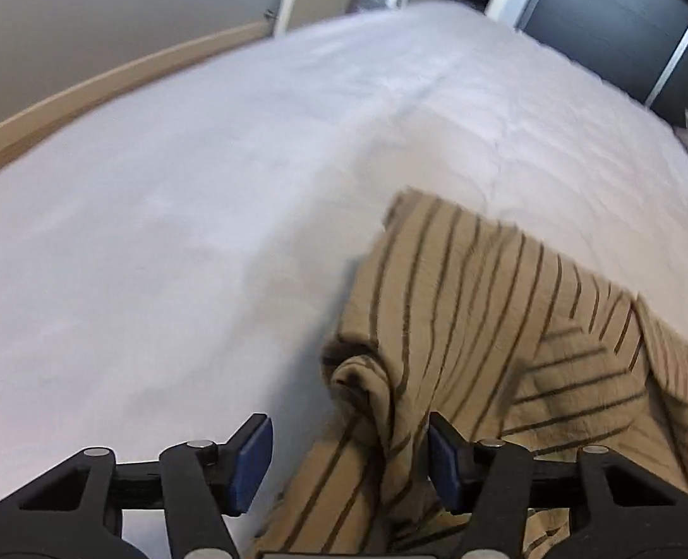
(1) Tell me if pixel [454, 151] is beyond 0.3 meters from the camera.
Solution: yes
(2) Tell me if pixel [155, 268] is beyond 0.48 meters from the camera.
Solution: no
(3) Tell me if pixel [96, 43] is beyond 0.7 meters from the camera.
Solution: yes
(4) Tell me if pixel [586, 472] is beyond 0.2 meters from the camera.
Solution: no
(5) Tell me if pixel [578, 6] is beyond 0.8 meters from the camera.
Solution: yes
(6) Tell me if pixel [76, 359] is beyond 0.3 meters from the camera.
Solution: no
